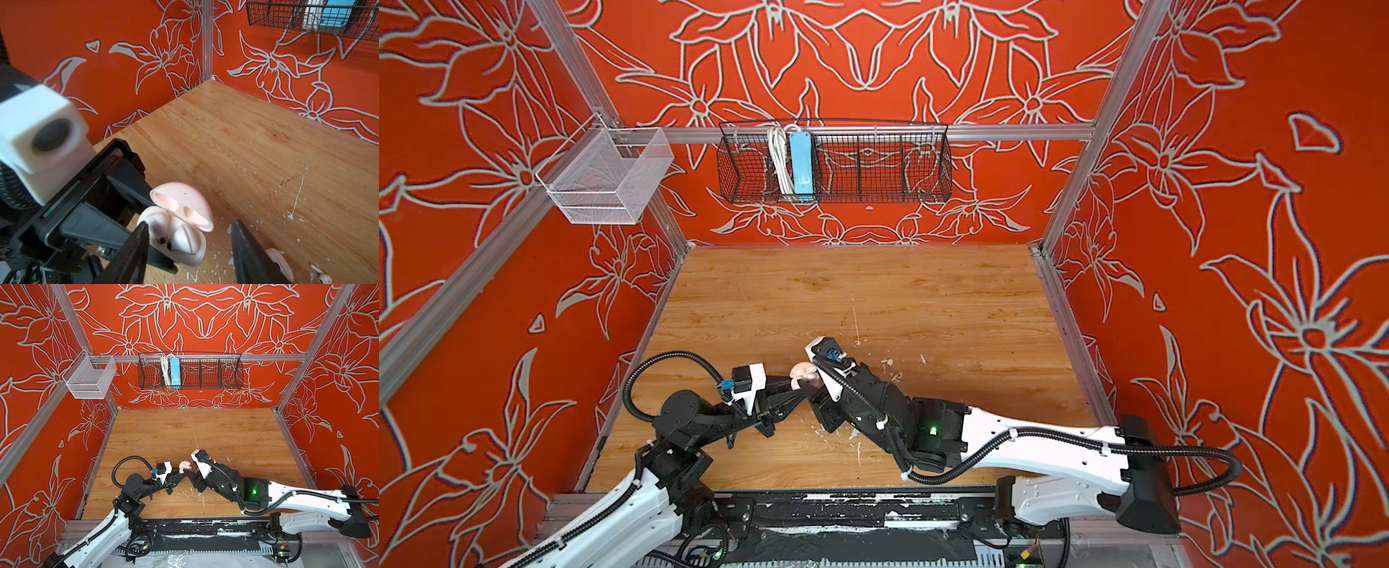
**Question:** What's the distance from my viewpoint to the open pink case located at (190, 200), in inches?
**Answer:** 4.2 inches

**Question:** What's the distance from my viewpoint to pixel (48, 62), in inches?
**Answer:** 16.7 inches

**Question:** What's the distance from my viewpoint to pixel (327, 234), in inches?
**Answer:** 13.0 inches

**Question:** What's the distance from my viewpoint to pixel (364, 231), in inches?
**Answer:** 13.0 inches

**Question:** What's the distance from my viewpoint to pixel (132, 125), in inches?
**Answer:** 24.7 inches

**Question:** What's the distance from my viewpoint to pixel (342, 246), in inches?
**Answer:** 12.4 inches

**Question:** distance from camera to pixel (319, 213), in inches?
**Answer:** 14.1 inches

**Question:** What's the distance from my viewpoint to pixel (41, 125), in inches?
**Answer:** 3.1 inches

